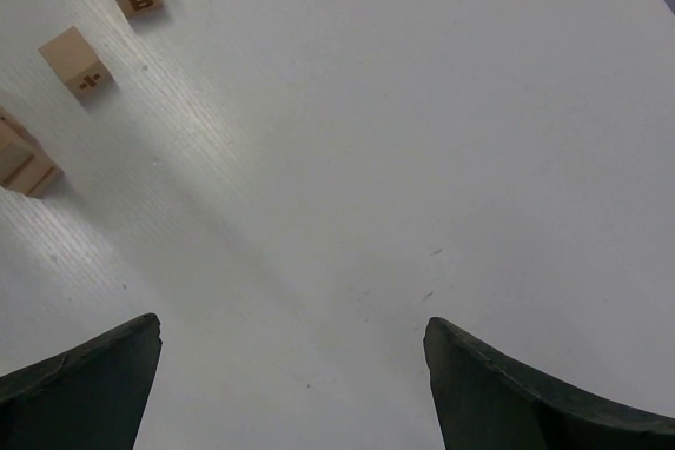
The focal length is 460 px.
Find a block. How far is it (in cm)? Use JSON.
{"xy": [68, 53], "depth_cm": 31.6}
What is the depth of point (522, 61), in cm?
38.3
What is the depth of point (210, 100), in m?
0.356
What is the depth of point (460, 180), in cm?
38.1
